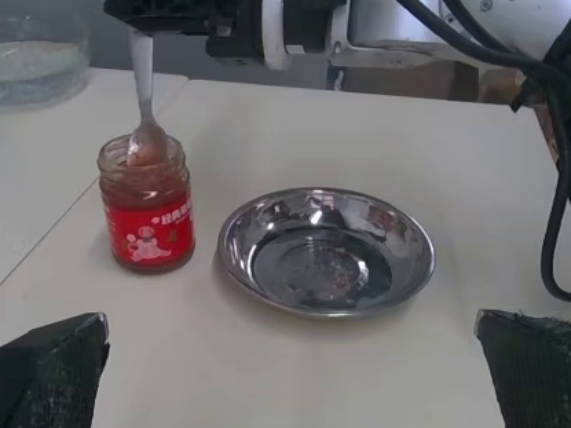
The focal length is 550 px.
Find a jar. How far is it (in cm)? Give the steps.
Position in the image: (147, 202)
Opposite edges: (105, 207), (190, 200)
Size in pixels = √((190 - 105)² + (207 - 200)²) = 85 px
Physical size ≈ 5.4 cm
Depth = focal length · physical size / size in pixels = 550 · 5.4 / 85 = 34.9 cm
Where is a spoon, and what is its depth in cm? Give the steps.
Position in the image: (147, 143)
Opposite edges: (147, 35), (147, 164)
Size in pixels = 164 - 35 = 129 px
Physical size ≈ 7.4 cm
Depth = focal length · physical size / size in pixels = 550 · 7.4 / 129 = 31.6 cm
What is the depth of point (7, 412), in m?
0.063
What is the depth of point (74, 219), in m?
0.424
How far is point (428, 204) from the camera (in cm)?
43.7
